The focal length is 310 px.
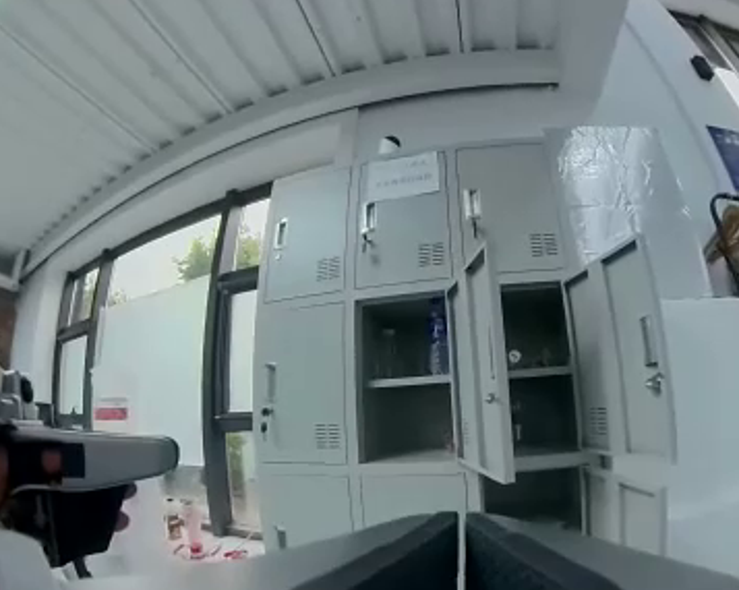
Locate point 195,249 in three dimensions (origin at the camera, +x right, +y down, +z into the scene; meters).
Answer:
(-1.348, -0.377, 2.462)

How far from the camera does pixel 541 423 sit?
892mm

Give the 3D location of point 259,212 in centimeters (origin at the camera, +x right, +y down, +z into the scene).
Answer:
(-76.6, -57.7, 225.7)

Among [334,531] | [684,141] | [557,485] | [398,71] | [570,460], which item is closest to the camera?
[570,460]

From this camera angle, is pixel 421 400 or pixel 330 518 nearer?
pixel 330 518

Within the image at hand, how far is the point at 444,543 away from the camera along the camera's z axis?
0.259 feet

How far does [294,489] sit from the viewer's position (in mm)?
752

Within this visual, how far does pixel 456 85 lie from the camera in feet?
5.315

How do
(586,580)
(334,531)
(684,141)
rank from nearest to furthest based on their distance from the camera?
(586,580) → (334,531) → (684,141)

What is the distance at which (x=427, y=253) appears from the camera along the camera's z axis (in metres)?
0.831

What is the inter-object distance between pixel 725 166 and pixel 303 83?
2465 mm

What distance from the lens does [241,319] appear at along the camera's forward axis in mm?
1981

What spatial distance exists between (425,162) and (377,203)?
193 mm

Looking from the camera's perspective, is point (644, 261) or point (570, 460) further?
point (570, 460)

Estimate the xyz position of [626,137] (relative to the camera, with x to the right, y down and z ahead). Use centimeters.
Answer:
(82.1, -59.7, 81.7)

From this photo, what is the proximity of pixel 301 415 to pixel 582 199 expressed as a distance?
38.02 inches

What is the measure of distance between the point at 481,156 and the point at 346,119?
1.208 meters

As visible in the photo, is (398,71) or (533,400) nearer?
(533,400)

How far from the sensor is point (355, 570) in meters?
0.057

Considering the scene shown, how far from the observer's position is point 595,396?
0.529 metres

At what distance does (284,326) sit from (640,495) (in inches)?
37.29

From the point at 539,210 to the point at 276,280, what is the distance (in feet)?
2.552

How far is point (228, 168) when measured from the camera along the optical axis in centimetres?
214.4
